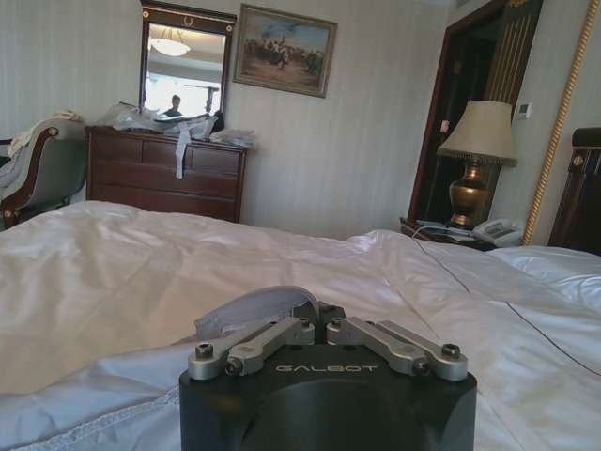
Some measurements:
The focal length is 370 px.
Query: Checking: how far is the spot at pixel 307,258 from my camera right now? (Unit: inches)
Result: 46.3 inches.
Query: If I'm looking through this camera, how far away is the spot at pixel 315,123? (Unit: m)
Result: 3.295 metres.
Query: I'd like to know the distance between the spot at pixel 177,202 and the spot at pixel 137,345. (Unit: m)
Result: 2.407 metres.
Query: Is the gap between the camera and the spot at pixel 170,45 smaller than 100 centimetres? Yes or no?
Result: No.
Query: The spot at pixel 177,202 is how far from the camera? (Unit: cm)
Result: 283.8 centimetres.
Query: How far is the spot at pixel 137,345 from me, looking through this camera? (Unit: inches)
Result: 21.9 inches.
